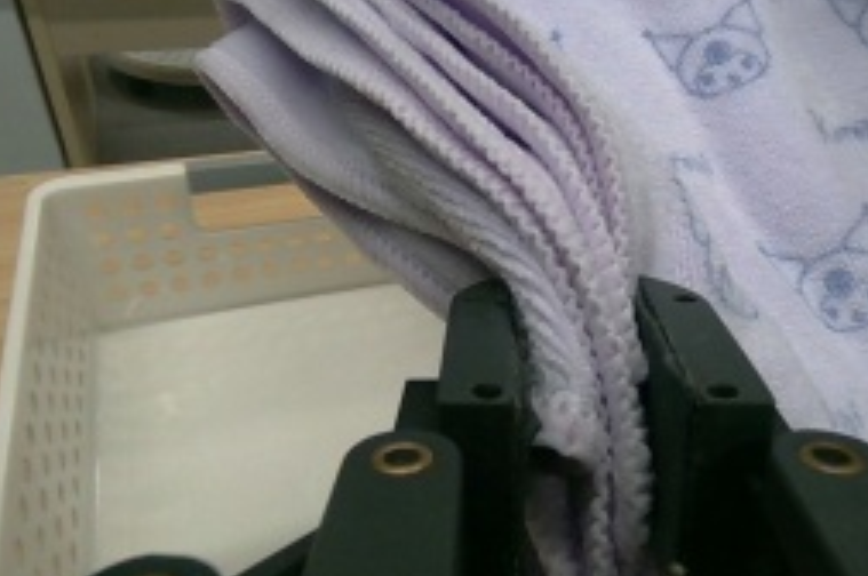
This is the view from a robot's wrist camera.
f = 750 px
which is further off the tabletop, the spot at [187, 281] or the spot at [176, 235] The spot at [176, 235].
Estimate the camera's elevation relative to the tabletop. Approximately 10.4 inches.
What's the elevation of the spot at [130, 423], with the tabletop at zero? Approximately 0.0 inches.
